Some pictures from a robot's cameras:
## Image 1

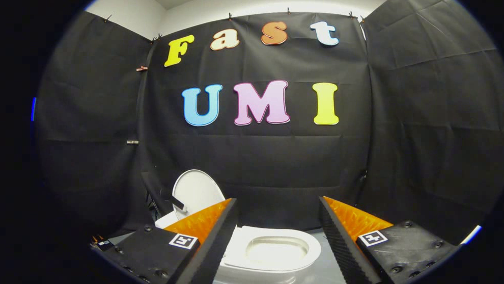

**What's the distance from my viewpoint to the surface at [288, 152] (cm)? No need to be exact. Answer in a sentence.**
Seen from the camera, the surface at [288, 152] lies at a depth of 101 cm.

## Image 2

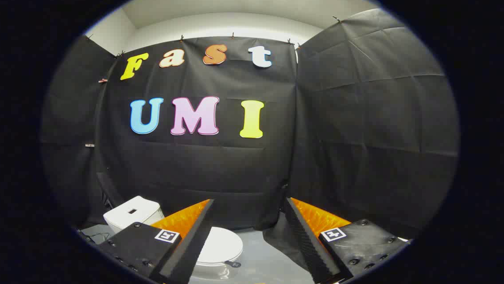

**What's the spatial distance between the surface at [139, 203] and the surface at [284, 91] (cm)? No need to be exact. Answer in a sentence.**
The distance of the surface at [139, 203] from the surface at [284, 91] is about 136 cm.

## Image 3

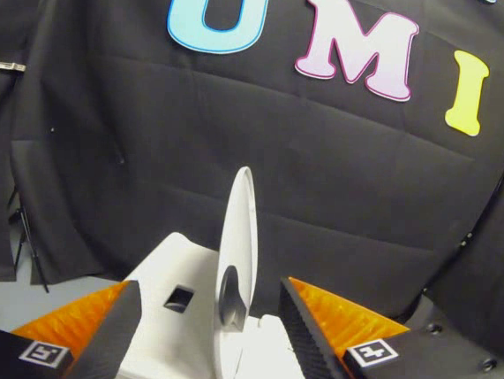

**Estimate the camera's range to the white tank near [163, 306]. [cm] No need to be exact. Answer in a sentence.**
The z-distance from the camera to the white tank near [163, 306] is 39 cm.

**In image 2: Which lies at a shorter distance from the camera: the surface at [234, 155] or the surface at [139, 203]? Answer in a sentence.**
Of the surface at [234, 155] and the surface at [139, 203], nearest the camera position is the surface at [139, 203].

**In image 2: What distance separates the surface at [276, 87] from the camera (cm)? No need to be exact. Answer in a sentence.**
The camera sees the surface at [276, 87] at a depth of 107 cm.

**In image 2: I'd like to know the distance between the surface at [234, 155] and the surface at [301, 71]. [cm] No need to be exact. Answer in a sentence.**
A string stretched from the surface at [234, 155] to the surface at [301, 71] would measure 95 cm.

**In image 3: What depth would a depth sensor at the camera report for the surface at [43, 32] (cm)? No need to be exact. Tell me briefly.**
The depth of the surface at [43, 32] is 63 cm.

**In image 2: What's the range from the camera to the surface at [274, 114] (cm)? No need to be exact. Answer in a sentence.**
The distance between the lens and the surface at [274, 114] is 106 cm.

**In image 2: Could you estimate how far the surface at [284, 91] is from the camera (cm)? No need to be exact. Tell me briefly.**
The surface at [284, 91] is at a depth of 108 cm.

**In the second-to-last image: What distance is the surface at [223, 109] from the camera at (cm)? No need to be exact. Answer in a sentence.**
The surface at [223, 109] appears at a camera distance of 100 cm.

